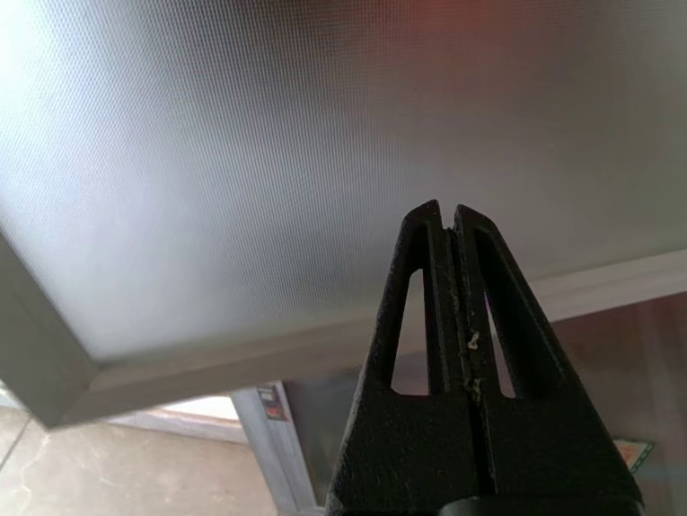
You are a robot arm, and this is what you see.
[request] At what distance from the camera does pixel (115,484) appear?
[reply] 47.7 inches
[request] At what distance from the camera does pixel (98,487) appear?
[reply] 47.7 inches
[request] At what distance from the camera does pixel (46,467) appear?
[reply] 49.2 inches
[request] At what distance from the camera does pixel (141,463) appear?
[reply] 48.7 inches
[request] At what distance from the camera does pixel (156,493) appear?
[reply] 46.8 inches
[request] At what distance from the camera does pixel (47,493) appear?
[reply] 48.0 inches
